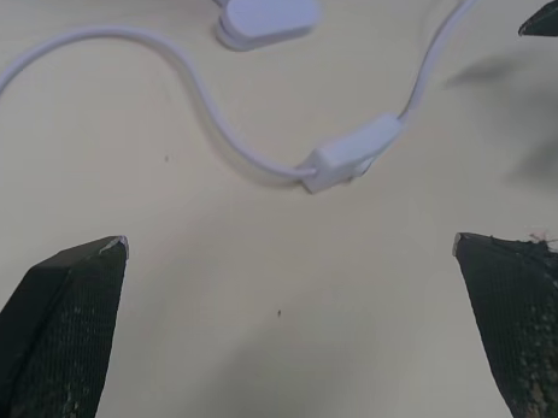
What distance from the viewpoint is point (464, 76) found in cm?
33.6

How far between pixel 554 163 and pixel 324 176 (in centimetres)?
18.3

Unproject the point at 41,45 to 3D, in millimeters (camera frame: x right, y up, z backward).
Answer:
(-111, 77, -217)

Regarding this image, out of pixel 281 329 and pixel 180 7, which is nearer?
pixel 281 329

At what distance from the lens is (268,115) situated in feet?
0.808

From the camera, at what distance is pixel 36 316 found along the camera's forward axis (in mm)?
64

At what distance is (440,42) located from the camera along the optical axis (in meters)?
0.352

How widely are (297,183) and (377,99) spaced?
0.309ft

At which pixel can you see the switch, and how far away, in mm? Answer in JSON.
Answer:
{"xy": [353, 153], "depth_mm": 224}

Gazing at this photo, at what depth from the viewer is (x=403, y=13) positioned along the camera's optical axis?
1.179ft

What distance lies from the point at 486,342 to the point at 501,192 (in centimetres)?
20.6

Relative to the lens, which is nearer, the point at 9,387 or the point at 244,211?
the point at 9,387

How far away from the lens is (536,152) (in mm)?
314

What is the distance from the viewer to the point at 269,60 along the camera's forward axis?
0.274 m

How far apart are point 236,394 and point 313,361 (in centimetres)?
3.3

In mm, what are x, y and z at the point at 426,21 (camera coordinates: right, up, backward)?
(111, 142, -365)

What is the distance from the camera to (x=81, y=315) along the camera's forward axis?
75 mm
